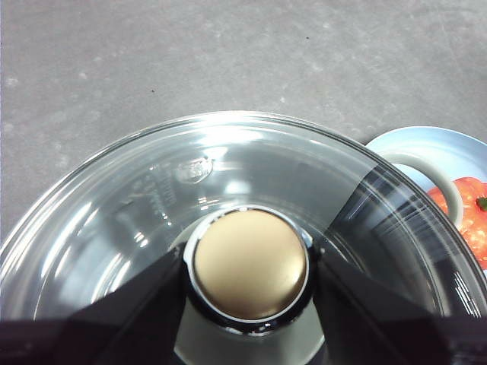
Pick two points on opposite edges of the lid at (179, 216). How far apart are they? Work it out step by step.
Real span ~ 22.4 cm
Edge pixels: (25, 216), (444, 216)
Span in pixels = 444 - 25 = 419 px
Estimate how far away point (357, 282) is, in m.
0.10
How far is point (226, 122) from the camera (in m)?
0.22
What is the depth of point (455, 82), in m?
0.45
